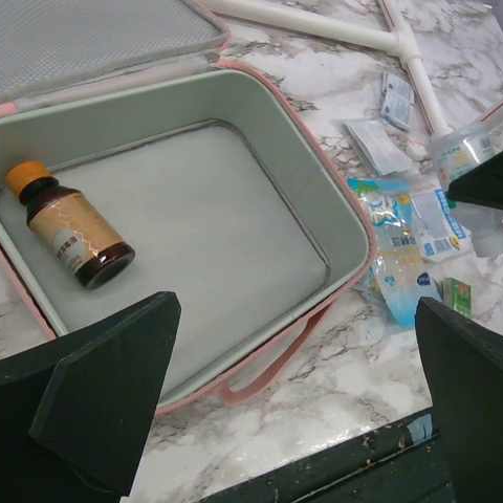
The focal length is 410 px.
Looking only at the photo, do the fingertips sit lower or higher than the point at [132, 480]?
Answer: higher
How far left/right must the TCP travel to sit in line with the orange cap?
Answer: 19.7 cm left
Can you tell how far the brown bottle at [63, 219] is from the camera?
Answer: 28.7 cm
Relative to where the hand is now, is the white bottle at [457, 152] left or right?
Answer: right
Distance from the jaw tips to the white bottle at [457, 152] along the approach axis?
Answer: 17.1 cm
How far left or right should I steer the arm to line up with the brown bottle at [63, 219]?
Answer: 16.7 cm left
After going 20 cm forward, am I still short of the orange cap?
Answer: no
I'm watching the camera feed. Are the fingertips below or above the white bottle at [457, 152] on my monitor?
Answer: below
